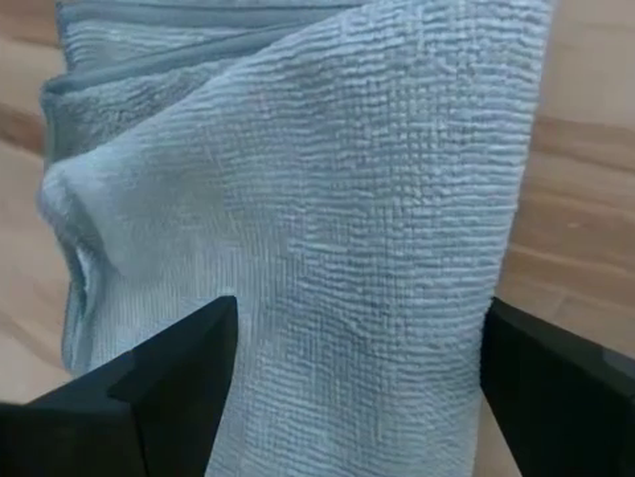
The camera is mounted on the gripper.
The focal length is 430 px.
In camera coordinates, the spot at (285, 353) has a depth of 4.5 in.
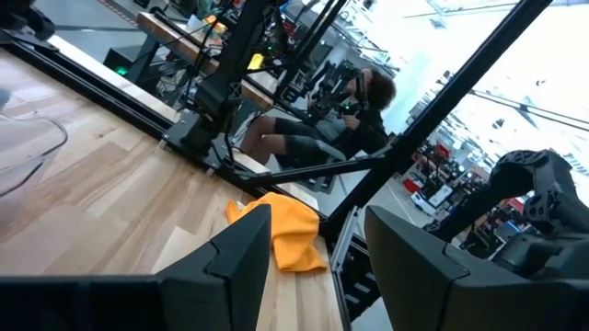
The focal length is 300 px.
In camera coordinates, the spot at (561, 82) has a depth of 149.8 in.
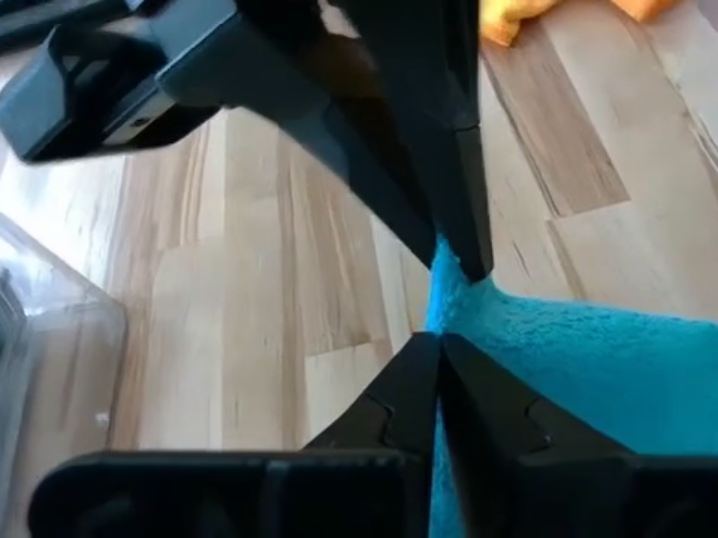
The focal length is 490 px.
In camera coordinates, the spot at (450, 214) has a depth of 5.0 in.
